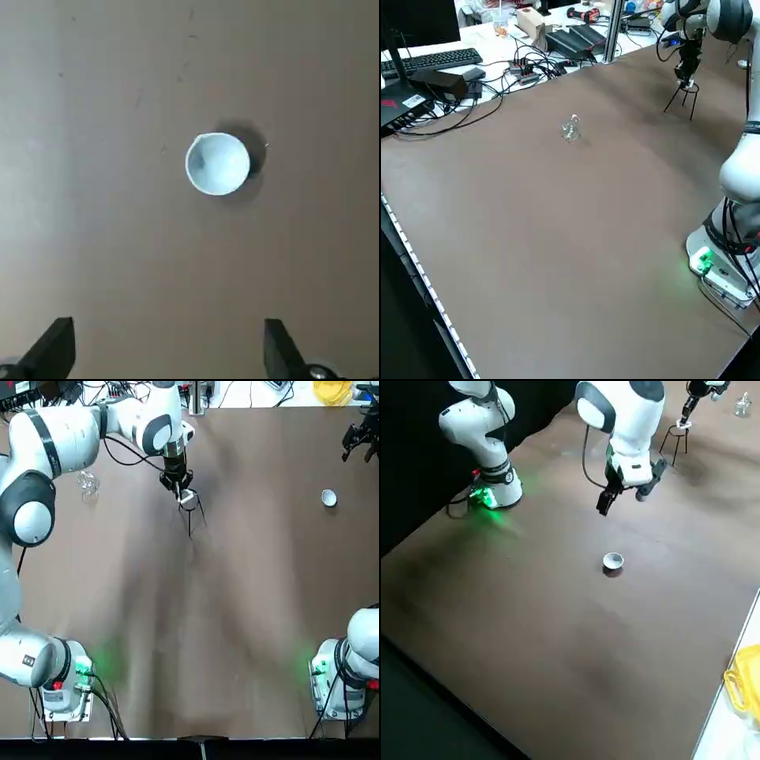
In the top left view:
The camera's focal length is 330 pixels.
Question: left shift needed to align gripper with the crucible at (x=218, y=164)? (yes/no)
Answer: no

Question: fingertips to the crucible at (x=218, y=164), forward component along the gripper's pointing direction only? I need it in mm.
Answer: 215 mm

